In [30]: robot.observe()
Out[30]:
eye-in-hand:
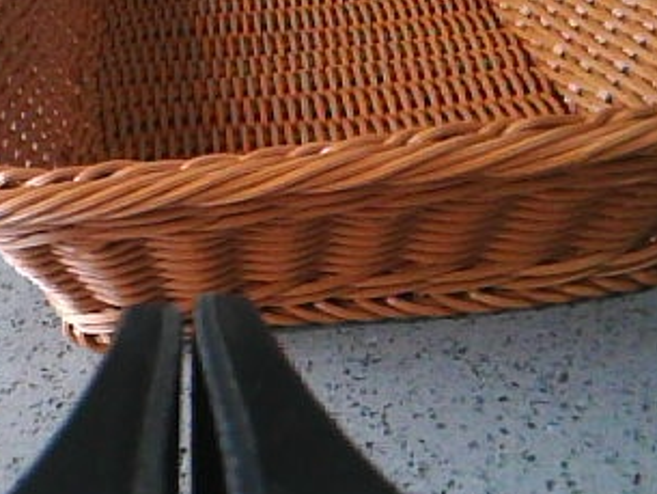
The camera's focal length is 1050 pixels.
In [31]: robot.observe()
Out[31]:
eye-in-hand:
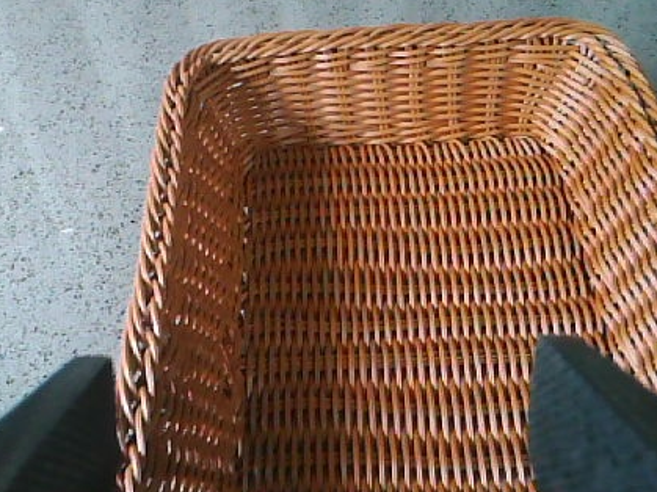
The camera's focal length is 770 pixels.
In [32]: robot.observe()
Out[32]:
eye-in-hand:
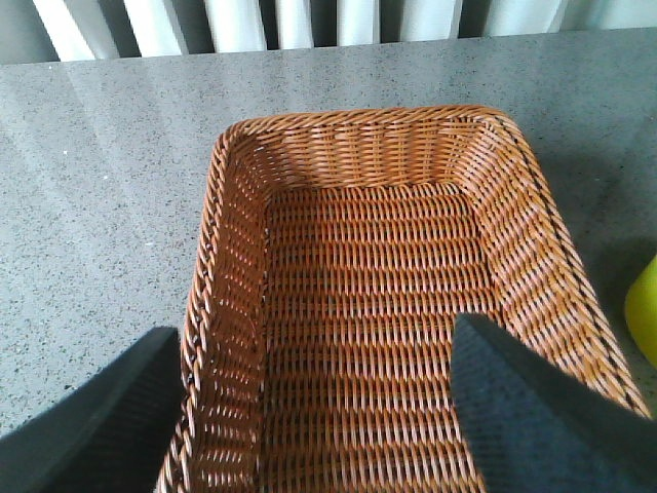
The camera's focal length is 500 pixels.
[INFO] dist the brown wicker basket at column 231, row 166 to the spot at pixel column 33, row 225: 190 mm
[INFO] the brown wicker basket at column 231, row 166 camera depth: 401 mm
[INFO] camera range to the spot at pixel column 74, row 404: 79 mm
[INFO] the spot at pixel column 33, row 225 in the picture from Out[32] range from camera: 441 mm
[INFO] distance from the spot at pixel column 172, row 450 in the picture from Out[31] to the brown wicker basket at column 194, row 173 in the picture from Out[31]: 140 mm
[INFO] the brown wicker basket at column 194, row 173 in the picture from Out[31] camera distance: 380 mm
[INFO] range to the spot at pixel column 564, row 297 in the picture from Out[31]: 373 mm
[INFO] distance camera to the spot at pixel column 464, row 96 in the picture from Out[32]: 546 mm
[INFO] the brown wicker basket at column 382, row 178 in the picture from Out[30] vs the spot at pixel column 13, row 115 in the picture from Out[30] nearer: The brown wicker basket at column 382, row 178 in the picture from Out[30]
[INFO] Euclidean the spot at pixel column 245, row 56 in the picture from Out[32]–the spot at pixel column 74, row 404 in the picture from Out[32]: 574 mm
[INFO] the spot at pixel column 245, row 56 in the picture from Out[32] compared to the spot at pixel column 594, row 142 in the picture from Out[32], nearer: The spot at pixel column 594, row 142 in the picture from Out[32]
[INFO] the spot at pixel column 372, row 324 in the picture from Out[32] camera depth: 357 mm
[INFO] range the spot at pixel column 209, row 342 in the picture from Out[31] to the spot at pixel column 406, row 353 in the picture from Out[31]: 91 mm
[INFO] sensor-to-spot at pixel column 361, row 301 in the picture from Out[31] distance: 381 mm
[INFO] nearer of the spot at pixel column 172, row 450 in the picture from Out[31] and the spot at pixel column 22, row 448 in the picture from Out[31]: The spot at pixel column 22, row 448 in the picture from Out[31]
